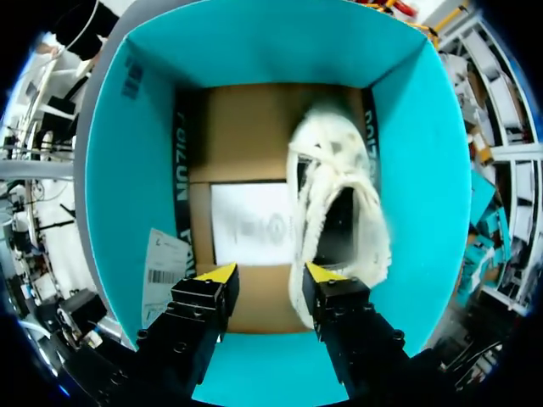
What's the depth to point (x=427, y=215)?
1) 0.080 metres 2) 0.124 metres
2
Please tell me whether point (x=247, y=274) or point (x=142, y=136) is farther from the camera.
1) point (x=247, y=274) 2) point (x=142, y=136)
1
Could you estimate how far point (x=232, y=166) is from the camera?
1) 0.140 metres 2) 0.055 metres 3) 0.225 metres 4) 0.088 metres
3
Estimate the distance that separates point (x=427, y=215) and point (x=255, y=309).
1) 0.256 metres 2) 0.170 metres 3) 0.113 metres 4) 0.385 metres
1
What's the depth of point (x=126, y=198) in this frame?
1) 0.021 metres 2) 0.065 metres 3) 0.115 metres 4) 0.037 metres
3
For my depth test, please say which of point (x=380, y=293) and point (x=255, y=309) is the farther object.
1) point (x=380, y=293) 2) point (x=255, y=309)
2
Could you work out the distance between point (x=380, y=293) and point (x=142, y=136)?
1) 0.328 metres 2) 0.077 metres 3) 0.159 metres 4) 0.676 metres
1
